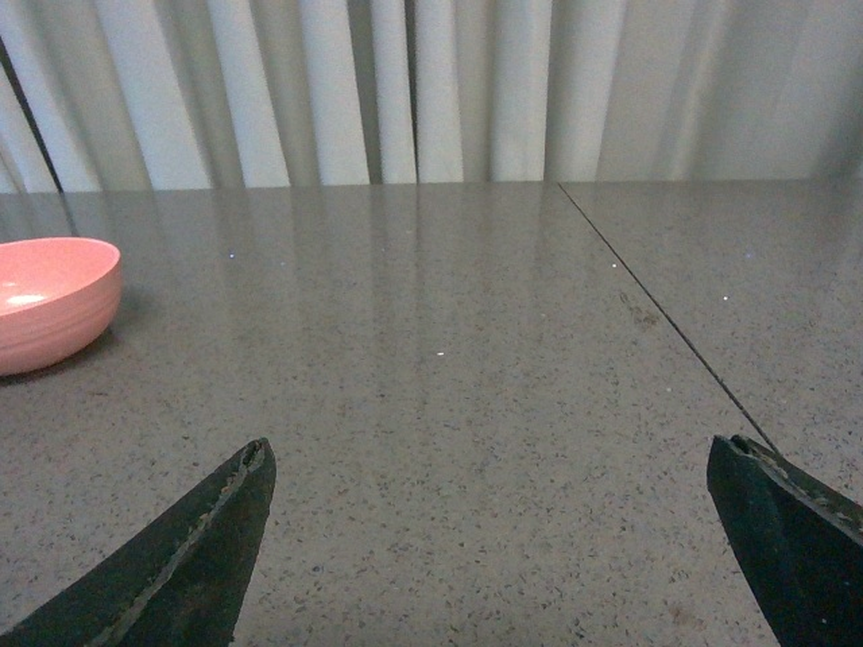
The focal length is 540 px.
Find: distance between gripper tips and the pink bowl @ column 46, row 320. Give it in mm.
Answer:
314 mm
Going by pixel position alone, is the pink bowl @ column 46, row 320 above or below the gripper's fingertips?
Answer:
above
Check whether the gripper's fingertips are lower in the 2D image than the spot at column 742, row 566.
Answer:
no
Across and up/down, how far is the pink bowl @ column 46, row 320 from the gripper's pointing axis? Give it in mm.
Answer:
left 233 mm, down 80 mm
